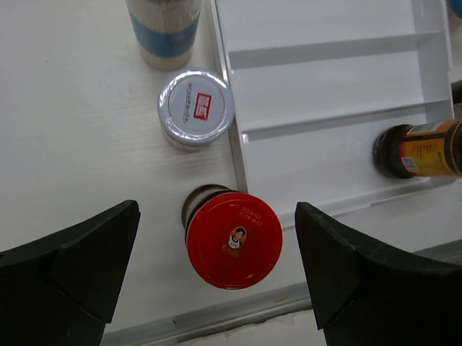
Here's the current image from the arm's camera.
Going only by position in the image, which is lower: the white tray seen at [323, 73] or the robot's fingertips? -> the robot's fingertips
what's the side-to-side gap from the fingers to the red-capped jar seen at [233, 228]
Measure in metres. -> 0.01 metres to the right
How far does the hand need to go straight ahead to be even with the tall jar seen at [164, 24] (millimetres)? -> 137 millimetres
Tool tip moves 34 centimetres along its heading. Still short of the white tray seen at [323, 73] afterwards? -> no
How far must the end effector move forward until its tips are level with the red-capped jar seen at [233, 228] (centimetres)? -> 1 centimetre
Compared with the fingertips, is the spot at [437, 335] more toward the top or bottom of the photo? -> bottom
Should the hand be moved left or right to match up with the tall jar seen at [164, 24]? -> left
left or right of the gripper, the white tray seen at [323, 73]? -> right
